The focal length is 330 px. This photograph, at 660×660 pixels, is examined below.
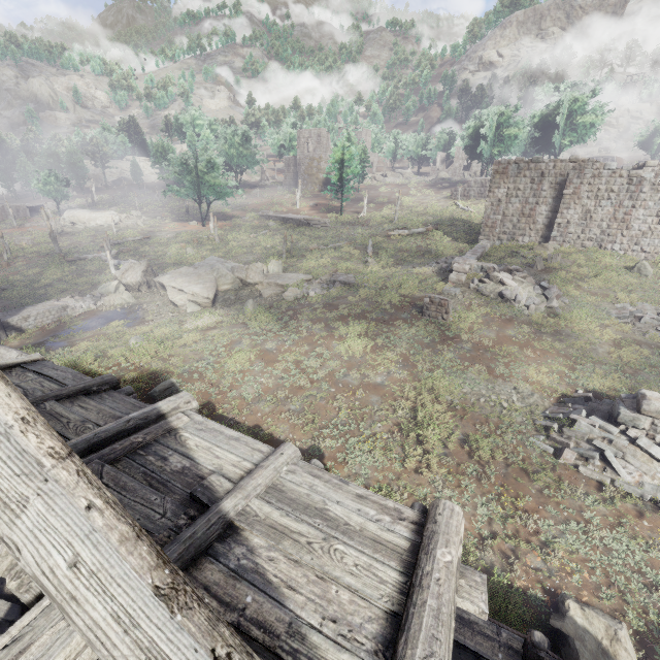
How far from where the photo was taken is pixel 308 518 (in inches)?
145

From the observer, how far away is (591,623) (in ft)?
20.2

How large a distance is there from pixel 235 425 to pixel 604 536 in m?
10.3

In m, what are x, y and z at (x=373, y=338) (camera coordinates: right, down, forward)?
(2.05, 0.41, 15.40)

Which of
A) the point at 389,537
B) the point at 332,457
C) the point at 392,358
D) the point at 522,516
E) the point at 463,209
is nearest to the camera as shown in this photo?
the point at 389,537

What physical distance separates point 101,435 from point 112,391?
1.89 meters

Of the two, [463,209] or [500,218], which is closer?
[500,218]

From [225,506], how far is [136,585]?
2085 mm

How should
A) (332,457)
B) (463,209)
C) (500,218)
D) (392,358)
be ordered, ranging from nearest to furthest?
(332,457) → (392,358) → (500,218) → (463,209)

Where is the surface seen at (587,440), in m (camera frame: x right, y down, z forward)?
(7.75, 3.34, 9.95)

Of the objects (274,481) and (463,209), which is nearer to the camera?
(274,481)

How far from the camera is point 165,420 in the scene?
16.7ft

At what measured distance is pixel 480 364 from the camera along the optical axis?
44.5ft

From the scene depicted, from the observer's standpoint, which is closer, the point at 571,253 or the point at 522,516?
the point at 522,516

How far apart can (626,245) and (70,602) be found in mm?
31952

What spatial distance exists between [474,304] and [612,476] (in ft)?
32.2

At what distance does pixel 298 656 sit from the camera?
2.45 meters

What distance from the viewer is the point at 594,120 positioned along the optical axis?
43844 mm

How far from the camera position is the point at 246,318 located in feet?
57.4

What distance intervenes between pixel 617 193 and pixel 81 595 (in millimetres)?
31512

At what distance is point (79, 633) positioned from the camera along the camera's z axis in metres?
1.57

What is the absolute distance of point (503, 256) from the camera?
23375mm

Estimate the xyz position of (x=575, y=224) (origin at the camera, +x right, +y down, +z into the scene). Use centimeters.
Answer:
(1817, -781, 2438)
